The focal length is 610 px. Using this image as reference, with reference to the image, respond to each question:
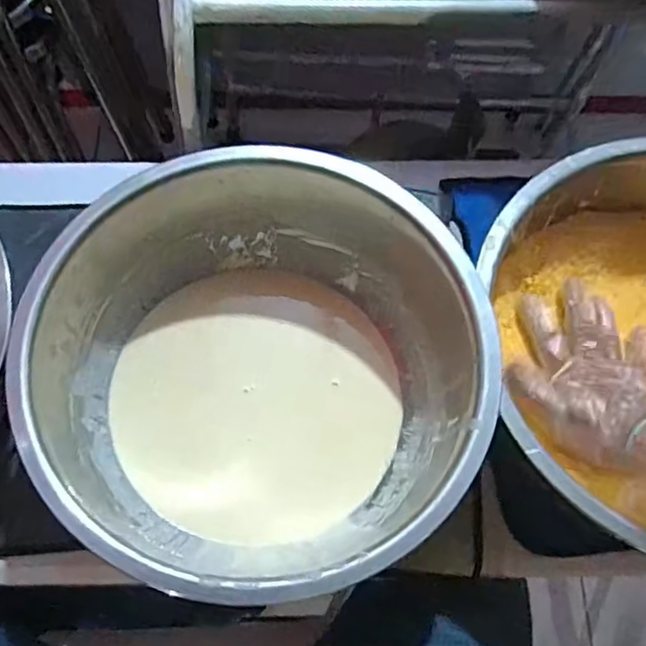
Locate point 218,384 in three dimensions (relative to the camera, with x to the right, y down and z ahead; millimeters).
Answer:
(-101, 61, 569)

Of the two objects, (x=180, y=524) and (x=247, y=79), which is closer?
(x=180, y=524)

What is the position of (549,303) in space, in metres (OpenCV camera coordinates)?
(0.203, -0.013, 0.580)

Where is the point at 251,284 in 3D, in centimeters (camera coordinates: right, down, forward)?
(-7.5, -3.6, 63.1)

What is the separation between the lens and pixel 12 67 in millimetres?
780

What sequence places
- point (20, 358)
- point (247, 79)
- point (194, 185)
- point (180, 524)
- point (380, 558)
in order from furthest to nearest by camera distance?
point (247, 79), point (194, 185), point (180, 524), point (20, 358), point (380, 558)

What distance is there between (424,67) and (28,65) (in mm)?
749

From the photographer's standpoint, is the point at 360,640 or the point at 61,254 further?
the point at 360,640

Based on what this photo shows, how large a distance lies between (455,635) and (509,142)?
118.1cm

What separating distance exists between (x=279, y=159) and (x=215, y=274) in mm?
139

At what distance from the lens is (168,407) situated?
1.803ft

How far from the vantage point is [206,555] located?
1.582 feet

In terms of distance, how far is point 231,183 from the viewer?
21.91 inches

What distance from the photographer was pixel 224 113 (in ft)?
4.06

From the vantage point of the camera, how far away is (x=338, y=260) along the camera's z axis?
60.7 cm

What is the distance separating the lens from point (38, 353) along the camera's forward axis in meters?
0.46

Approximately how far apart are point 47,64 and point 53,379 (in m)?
0.55

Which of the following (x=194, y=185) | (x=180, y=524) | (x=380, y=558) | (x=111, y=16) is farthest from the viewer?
(x=111, y=16)

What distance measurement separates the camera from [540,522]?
0.53 metres

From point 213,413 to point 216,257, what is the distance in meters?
0.16

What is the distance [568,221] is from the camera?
1.980ft

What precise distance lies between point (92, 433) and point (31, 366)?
0.301 feet

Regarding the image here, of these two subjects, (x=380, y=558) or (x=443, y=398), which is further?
(x=443, y=398)
